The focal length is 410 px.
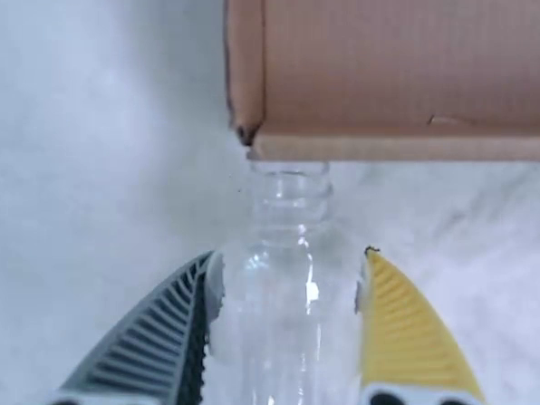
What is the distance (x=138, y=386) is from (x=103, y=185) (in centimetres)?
7.5

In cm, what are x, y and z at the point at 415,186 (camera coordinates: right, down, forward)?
(4.7, -0.5, 13.3)

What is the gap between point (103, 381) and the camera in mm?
79

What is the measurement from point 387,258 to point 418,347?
0.166 ft

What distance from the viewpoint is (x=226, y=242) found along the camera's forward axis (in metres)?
0.137

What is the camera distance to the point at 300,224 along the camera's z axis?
12.3 cm

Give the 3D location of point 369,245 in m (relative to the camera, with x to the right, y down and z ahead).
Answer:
(0.033, 0.014, 0.136)

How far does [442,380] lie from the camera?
0.262ft

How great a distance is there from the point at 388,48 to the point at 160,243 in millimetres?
95

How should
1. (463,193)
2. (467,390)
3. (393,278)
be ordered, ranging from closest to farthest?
(467,390)
(393,278)
(463,193)

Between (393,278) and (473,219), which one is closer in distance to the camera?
(393,278)

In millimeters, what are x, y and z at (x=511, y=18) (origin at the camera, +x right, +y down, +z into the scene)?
(72, -55, 122)

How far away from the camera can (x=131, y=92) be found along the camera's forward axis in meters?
0.129

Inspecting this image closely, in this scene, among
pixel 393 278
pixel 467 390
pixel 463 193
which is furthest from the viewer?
pixel 463 193

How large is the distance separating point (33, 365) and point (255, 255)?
0.094m

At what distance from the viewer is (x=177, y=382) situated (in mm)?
80

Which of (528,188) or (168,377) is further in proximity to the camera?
(528,188)

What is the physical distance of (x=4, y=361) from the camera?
0.147m

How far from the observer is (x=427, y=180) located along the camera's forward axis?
0.132 meters

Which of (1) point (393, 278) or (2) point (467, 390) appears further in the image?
(1) point (393, 278)

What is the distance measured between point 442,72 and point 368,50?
2.3 centimetres

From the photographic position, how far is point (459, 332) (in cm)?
14.1

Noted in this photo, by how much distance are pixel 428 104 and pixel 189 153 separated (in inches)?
2.97
